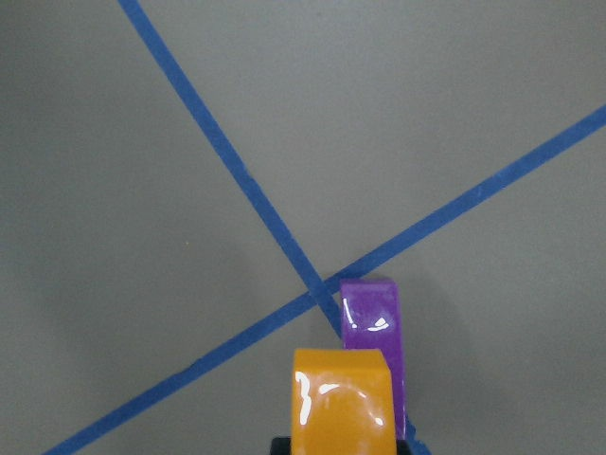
Prompt: please estimate depth for the orange trapezoid seen at <341, 401>
[mm] Reply in plain English.
Response: The orange trapezoid seen at <341, 401> is at a depth of 147 mm.

